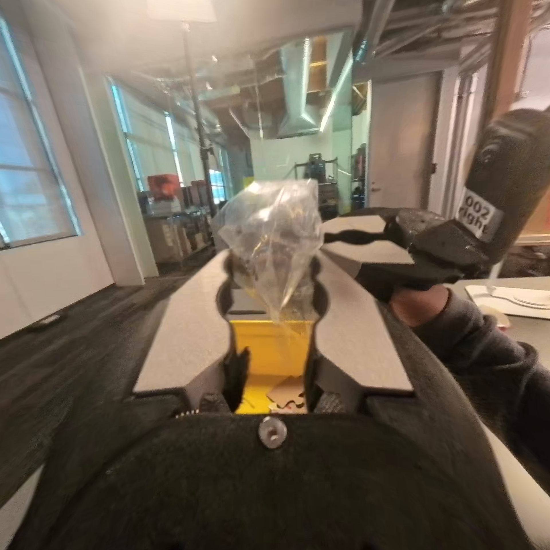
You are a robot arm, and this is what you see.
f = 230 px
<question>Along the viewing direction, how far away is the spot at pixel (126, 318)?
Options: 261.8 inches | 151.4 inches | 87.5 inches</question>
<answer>87.5 inches</answer>
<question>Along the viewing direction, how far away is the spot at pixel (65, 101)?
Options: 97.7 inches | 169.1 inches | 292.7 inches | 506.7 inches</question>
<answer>97.7 inches</answer>
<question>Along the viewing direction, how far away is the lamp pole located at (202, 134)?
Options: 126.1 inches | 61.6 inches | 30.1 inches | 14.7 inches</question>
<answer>30.1 inches</answer>
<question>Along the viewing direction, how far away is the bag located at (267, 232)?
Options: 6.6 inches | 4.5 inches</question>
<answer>4.5 inches</answer>
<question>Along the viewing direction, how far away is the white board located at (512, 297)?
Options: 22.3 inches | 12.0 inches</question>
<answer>22.3 inches</answer>
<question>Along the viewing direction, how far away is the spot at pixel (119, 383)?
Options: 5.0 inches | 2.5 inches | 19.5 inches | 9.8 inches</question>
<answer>2.5 inches</answer>
